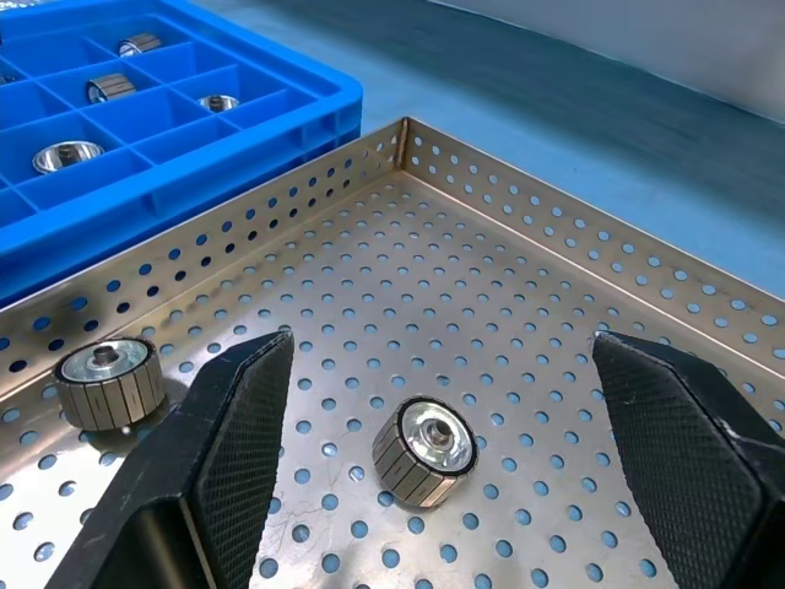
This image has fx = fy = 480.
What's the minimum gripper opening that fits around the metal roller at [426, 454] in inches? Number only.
1.5
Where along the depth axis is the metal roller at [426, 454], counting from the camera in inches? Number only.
6.8
